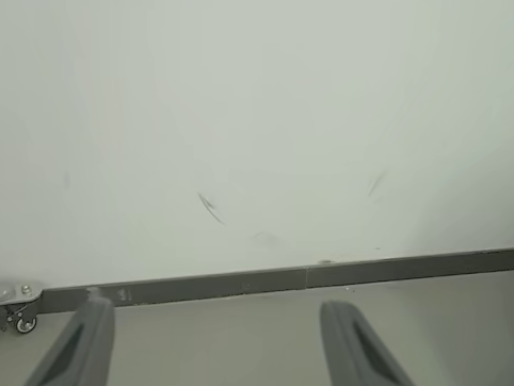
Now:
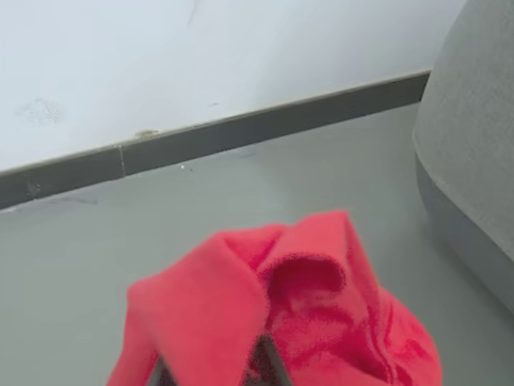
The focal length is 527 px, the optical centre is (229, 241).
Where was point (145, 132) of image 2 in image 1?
[325, 261]
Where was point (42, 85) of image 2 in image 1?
[268, 222]
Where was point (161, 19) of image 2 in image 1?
[351, 191]
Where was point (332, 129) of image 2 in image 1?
[468, 279]
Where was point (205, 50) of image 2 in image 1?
[377, 212]
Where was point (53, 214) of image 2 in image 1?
[257, 306]
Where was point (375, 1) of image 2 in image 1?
[508, 191]
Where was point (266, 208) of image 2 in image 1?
[408, 326]
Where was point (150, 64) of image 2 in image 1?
[339, 217]
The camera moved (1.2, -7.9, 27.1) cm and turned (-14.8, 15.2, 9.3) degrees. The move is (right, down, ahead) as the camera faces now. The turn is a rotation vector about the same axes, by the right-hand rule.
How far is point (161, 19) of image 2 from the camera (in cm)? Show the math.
Match in image 1: (351, 191)
Lens distortion: small
Corrected for the turn = (351, 191) rotated by (14.8, -15.2, -9.3) degrees = (191, 41)
Shift in x = 191 - 161 = 30 px
Pixels from centre = 191 - 229 = -38 px
Depth = (focal length * move right - pixels from centre * move ahead) / shift = (527 * 1.2 - (-38) * 27.1) / 30 = (632.4 - (-1029.8)) / 30 = 1662.2 / 30 = 55.4 cm
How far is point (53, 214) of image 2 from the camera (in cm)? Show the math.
Match in image 1: (257, 306)
Lens distortion: small
Corrected for the turn = (257, 306) rotated by (14.8, -15.2, -9.3) degrees = (114, 175)
Shift in x = 114 - 53 = 61 px
Pixels from centre = 114 - 229 = -115 px
Depth = (focal length * move right - pixels from centre * move ahead) / shift = (527 * 1.2 - (-115) * 27.1) / 61 = (632.4 - (-3116.5)) / 61 = 3748.9 / 61 = 61.5 cm
